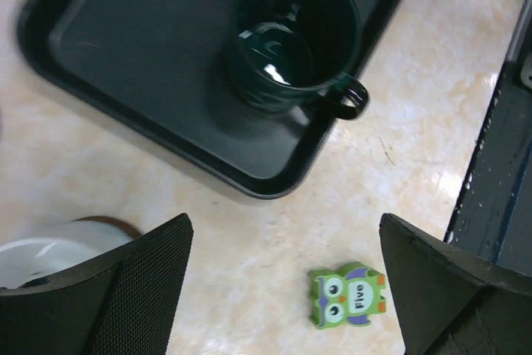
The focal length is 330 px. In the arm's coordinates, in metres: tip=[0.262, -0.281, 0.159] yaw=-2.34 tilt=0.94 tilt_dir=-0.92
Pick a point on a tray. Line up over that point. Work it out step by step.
Tray: pixel (128, 54)
Where the gripper would land: (252, 210)
Error right in the image ≈ -0.104 m
Error up in the image ≈ 0.128 m
Image right, in the arm's axes = (cos(yaw), sin(yaw)) = (cos(-2.34), sin(-2.34)) = (-0.696, -0.718)
Image up, in the arm's axes = (-sin(yaw), cos(yaw)) = (0.718, -0.696)
Move = error right × image right + error up × image up = -0.104 × (-0.696, -0.718) + 0.128 × (0.718, -0.696) = (0.164, -0.014) m
Target = tip + move = (0.262, -0.281) + (0.164, -0.014) = (0.426, -0.295) m
Length of the move = √(0.164² + (-0.014)²) = 0.165 m
Lined up before moving (within 0.02 m)? 0.165 ≥ 0.02, so no
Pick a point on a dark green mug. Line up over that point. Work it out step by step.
Dark green mug: pixel (294, 41)
Where the gripper would land: (252, 210)
Error right in the image ≈ 0.036 m
Error up in the image ≈ 0.153 m
Image right, in the arm's axes = (cos(yaw), sin(yaw)) = (cos(-2.34), sin(-2.34)) = (-0.696, -0.718)
Image up, in the arm's axes = (-sin(yaw), cos(yaw)) = (0.718, -0.696)
Move = error right × image right + error up × image up = 0.036 × (-0.696, -0.718) + 0.153 × (0.718, -0.696) = (0.085, -0.132) m
Target = tip + move = (0.262, -0.281) + (0.085, -0.132) = (0.347, -0.413) m
Length of the move = √(0.085² + (-0.132)²) = 0.157 m
Lined up before moving (within 0.02 m)? 0.157 ≥ 0.02, so no
